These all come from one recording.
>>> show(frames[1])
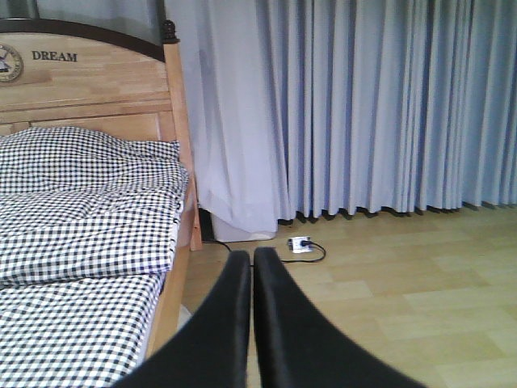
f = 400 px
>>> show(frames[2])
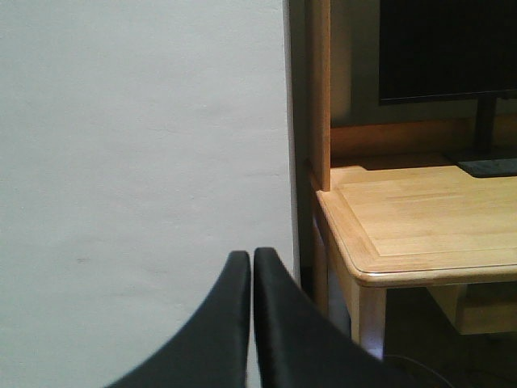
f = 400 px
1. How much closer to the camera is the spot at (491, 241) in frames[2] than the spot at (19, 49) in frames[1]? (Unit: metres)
1.19
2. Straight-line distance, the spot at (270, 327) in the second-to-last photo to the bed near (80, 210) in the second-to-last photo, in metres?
1.22
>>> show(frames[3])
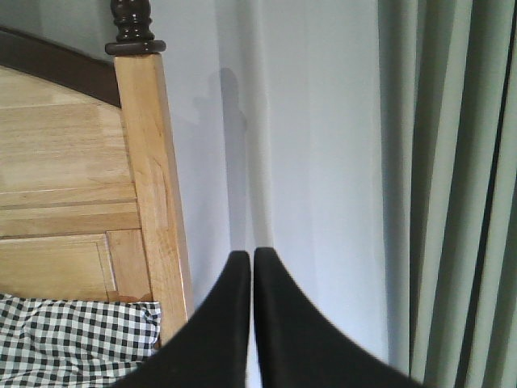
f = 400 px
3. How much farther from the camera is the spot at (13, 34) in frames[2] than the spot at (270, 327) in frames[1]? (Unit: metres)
0.64
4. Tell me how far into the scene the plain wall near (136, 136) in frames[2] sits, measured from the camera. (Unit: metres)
0.78
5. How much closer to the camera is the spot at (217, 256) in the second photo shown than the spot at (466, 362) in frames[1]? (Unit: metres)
0.45
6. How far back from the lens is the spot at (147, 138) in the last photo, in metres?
0.66
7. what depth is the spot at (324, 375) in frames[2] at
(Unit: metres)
0.06
